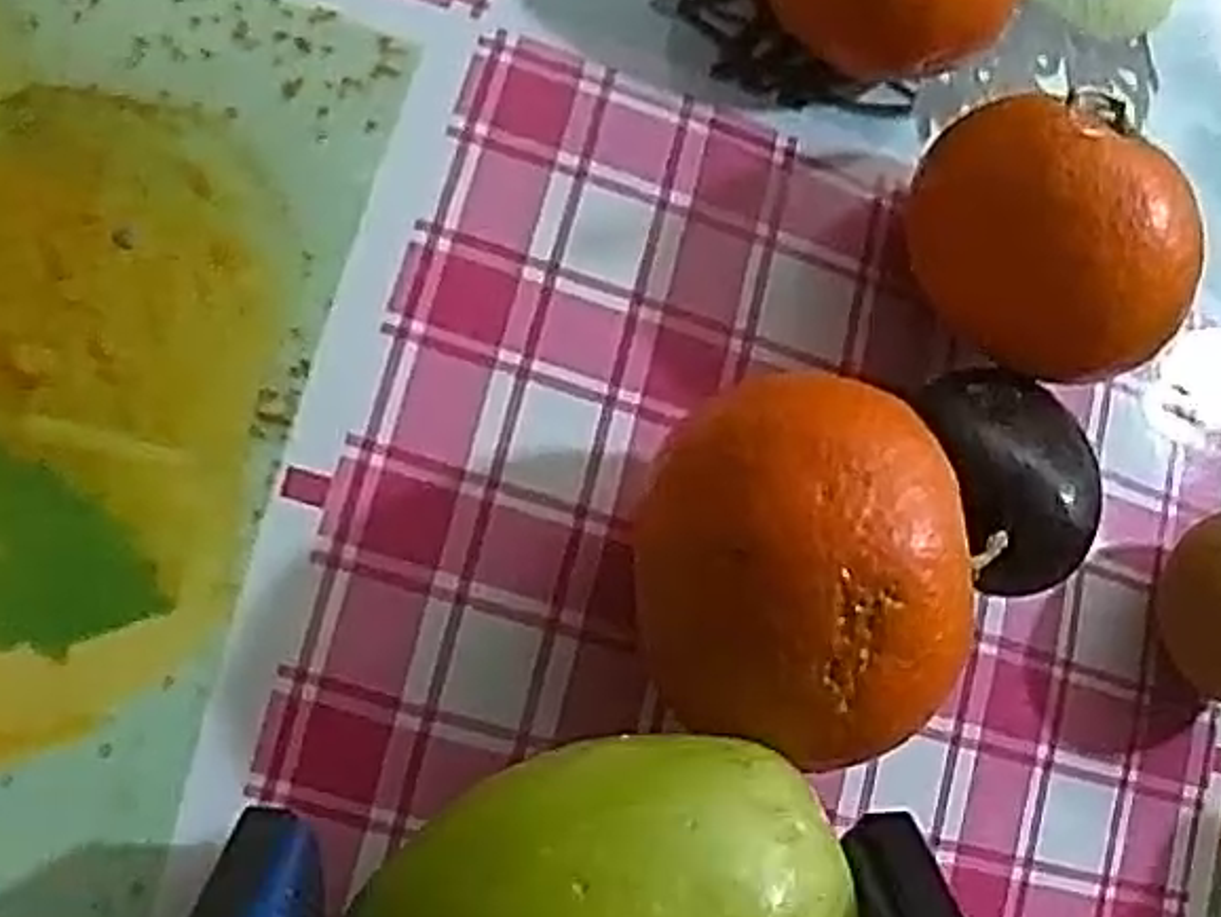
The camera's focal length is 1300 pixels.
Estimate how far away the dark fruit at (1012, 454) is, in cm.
14.4
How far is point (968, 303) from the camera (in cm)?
13.9
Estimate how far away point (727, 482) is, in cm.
11.4
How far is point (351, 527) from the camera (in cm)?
13.7
